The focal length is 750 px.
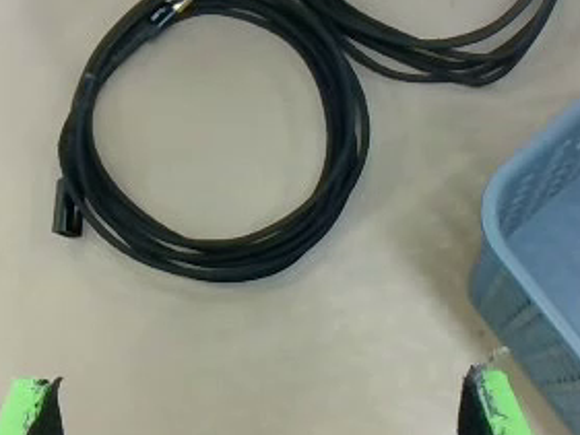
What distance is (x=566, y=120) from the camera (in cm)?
25.6

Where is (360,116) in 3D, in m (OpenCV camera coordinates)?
(0.037, -0.052, 0.386)

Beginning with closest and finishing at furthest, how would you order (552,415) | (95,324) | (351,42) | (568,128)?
(568,128) → (552,415) → (95,324) → (351,42)

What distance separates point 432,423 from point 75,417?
7.14 inches

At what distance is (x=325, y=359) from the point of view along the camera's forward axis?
366mm

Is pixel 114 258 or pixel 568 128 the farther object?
pixel 114 258

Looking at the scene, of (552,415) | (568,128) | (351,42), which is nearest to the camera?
(568,128)

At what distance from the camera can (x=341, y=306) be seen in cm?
37.2

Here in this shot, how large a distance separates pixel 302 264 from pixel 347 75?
0.334 feet

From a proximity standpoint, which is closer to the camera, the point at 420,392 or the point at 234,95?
the point at 420,392

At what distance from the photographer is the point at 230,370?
369 millimetres

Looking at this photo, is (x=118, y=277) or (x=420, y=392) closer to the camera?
(x=420, y=392)

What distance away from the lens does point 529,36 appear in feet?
1.246

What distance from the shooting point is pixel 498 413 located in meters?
0.120

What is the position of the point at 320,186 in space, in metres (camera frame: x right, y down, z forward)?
(0.016, -0.015, 0.373)

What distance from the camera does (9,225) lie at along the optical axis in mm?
399

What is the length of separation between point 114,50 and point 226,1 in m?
0.069

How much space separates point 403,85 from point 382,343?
13.9 cm

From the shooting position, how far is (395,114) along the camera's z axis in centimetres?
39.6

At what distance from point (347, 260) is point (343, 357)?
0.161 feet

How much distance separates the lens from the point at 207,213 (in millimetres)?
390

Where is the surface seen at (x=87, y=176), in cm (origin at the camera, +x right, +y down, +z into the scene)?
(-10.8, -2.2, 38.9)

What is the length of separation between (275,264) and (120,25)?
165mm
